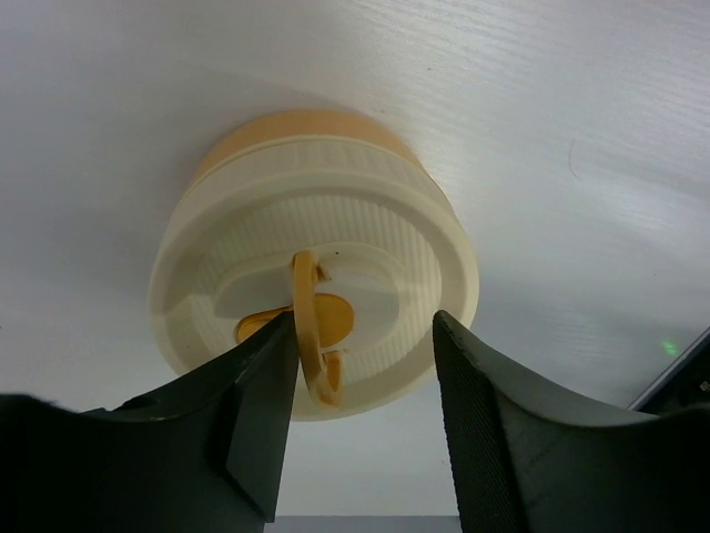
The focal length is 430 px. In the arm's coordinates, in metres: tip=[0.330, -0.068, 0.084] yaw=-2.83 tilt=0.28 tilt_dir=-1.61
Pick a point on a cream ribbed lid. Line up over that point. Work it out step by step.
Cream ribbed lid: at (377, 212)
Where the gripper would land: (361, 305)
Offset right in the picture ≈ 0.006 m
Offset up in the picture ≈ 0.035 m
Picture right, in the arm's axes = (cos(yaw), sin(yaw)) = (cos(-2.83), sin(-2.83)) = (-0.952, -0.307)
Picture up, in the arm's axes = (-sin(yaw), cos(yaw)) = (0.307, -0.952)
Move = offset right × picture right + offset up × picture up = 0.006 × (-0.952, -0.307) + 0.035 × (0.307, -0.952) = (0.005, -0.035) m
Goal = tip + move = (0.330, -0.068) + (0.005, -0.035) = (0.335, -0.103) m
Distance to move = √(0.005² + (-0.035)²) = 0.035 m
Lined up already (within 0.02 m)? 0.035 ≥ 0.02, so no
